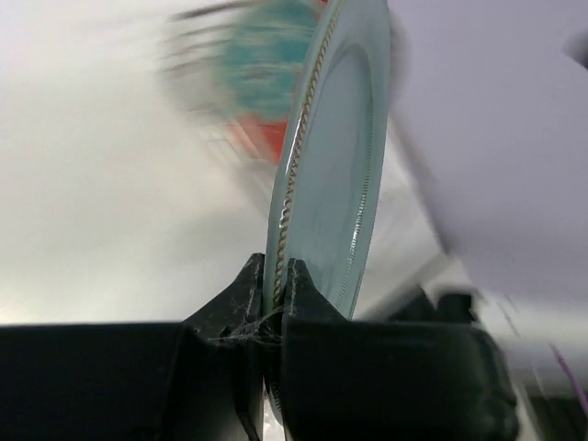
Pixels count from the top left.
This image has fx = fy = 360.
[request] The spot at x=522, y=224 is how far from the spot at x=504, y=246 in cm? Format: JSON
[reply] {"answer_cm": 6.1}
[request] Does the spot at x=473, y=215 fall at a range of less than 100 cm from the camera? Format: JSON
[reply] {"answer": true}
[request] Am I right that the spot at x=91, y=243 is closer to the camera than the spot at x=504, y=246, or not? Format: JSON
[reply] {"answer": true}
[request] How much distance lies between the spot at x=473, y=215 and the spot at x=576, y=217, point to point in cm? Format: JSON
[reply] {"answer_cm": 18.5}
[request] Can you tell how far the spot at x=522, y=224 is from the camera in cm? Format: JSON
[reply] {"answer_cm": 73.8}
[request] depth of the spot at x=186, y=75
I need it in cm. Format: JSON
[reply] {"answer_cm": 53.4}
